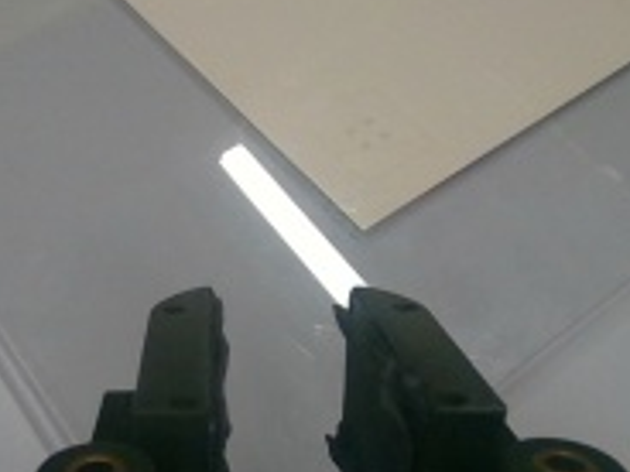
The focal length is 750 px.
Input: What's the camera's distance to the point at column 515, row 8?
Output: 0.244m
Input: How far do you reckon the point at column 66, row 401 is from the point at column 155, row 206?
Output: 0.057m
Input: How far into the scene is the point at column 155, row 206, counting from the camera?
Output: 0.192m
